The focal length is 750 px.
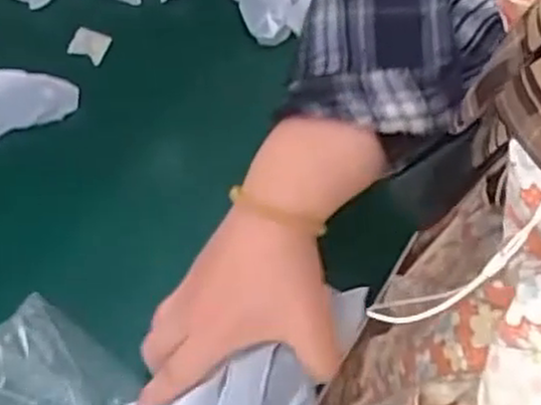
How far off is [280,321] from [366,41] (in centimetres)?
14.9

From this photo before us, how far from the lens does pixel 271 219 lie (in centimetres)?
39.3

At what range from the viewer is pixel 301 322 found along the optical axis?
1.297ft

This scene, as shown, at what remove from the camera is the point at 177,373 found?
41.2 cm

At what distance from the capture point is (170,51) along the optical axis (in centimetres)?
62.6

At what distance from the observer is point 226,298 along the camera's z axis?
1.322ft

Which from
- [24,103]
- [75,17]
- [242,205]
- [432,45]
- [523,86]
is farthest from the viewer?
[75,17]

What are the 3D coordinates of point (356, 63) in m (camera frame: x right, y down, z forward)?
(0.043, -0.070, 0.379)

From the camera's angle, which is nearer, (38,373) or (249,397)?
(249,397)

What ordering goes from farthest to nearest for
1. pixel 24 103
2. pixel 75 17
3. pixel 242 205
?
pixel 75 17 > pixel 24 103 > pixel 242 205

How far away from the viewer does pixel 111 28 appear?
2.014ft

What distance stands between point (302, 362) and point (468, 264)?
11.0 centimetres

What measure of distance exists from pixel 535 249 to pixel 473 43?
5.40 inches

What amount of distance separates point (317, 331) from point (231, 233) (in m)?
0.07

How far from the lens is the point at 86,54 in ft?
1.97

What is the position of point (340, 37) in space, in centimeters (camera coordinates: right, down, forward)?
(3.5, -8.4, 38.2)

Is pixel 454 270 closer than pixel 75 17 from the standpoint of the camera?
Yes

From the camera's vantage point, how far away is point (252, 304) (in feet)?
1.30

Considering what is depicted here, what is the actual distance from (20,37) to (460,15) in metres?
0.38

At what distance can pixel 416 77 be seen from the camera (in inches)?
14.63

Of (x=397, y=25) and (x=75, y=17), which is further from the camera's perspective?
(x=75, y=17)

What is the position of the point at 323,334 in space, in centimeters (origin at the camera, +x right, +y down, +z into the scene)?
(2.7, 6.8, 40.0)
